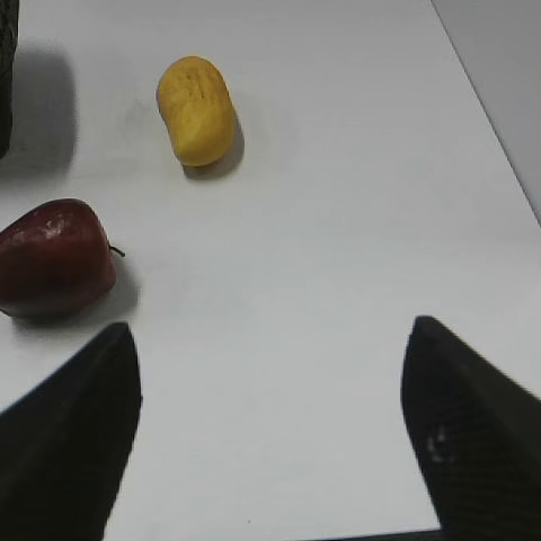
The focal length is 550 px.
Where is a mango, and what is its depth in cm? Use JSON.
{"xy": [197, 109], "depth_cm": 46.4}
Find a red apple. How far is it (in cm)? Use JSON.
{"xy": [43, 258], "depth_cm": 35.0}
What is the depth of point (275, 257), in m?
0.430
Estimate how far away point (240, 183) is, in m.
0.482
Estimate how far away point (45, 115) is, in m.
0.528
